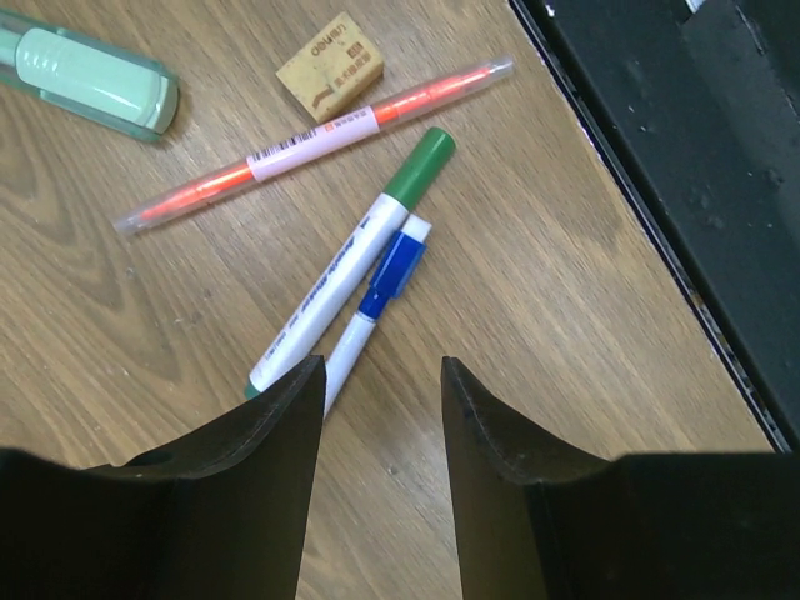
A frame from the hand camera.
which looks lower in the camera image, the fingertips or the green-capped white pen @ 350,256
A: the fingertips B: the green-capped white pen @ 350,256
A
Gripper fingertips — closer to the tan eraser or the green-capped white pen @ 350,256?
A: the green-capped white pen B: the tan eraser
A
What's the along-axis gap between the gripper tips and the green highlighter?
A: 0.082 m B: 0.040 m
A
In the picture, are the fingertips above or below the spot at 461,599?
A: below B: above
B
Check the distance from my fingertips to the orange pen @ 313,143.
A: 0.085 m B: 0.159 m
A
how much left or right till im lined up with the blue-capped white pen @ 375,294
Left: 0.004 m
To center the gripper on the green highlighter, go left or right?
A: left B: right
A
